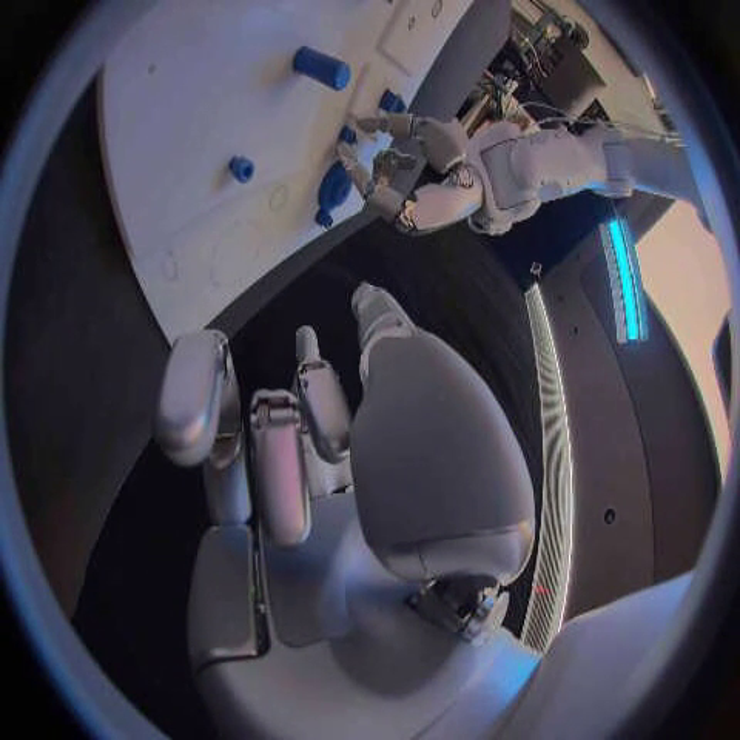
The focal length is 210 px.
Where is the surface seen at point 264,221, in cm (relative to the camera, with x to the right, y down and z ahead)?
(-10.3, -12.3, 17.9)

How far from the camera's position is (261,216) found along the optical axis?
170 mm

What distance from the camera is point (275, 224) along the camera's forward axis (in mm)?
198

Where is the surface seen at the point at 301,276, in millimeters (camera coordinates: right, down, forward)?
(-119, -142, 368)

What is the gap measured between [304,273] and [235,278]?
19.4 centimetres

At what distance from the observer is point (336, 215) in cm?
32.1

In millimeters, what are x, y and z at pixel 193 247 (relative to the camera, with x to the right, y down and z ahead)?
(-134, -77, 118)

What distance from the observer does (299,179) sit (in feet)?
0.59

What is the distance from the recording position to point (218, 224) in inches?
5.05

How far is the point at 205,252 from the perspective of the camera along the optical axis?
13.4 cm

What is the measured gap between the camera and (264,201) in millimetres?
159

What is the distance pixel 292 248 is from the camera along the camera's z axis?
0.27m

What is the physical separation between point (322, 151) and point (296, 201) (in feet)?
0.18

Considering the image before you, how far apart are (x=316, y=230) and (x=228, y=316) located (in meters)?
0.17

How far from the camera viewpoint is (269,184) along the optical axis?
0.15 m
